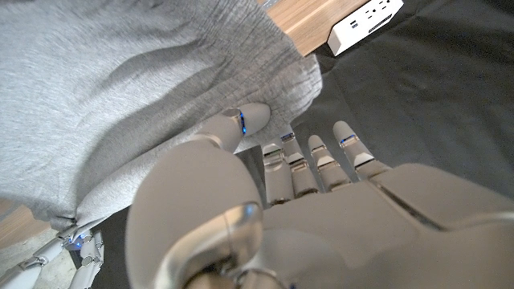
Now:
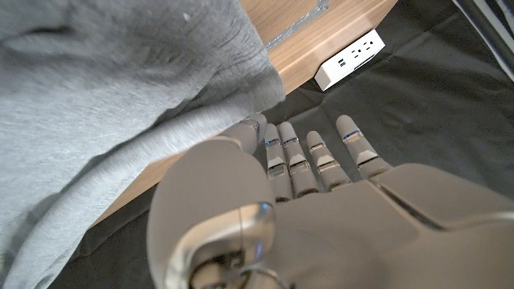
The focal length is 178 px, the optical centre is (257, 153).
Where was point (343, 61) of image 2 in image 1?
[355, 22]
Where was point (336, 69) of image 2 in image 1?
[347, 32]
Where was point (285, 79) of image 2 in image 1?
[294, 41]
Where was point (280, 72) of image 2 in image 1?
[287, 32]
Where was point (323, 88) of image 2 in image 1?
[335, 53]
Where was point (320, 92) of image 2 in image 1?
[331, 57]
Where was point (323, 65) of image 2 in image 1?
[334, 27]
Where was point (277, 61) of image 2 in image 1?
[282, 19]
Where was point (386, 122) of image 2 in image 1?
[399, 88]
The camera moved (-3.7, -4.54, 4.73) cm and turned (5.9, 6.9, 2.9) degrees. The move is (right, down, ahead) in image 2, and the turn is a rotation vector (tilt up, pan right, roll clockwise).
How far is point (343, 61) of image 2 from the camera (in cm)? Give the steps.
Same point in image 1: (355, 22)
Lens distortion: small, but non-square pixels can throw off triangulation
Depth ≈ 40.8 cm
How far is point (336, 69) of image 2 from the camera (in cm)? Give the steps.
Same point in image 1: (347, 32)
Lens distortion: small, but non-square pixels can throw off triangulation
Depth ≈ 41.1 cm
